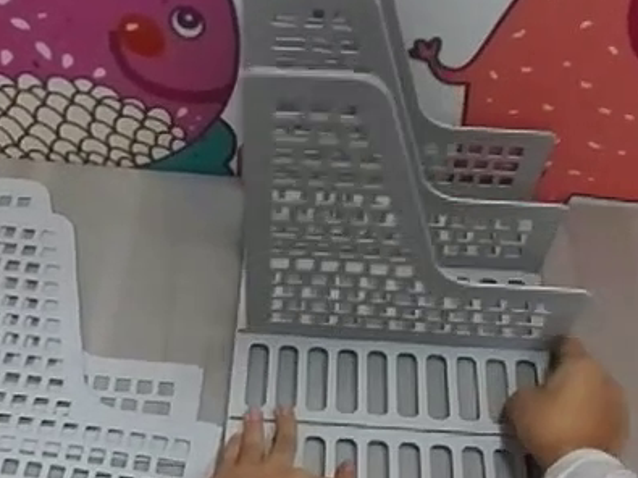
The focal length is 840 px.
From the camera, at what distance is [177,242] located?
29.57 inches

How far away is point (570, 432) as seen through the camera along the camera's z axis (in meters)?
0.57

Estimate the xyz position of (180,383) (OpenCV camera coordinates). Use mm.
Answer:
(-111, 114, 654)

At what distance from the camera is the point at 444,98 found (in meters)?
0.73

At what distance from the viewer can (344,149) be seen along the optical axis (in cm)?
52.4

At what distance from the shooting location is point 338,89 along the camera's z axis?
19.35 inches

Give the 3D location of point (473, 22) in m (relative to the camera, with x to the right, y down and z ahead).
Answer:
(0.115, -0.162, 0.674)

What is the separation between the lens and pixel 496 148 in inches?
29.80

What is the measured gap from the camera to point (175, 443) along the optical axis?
617 millimetres

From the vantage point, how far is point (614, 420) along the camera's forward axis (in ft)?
1.98

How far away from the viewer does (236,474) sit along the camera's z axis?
540 millimetres
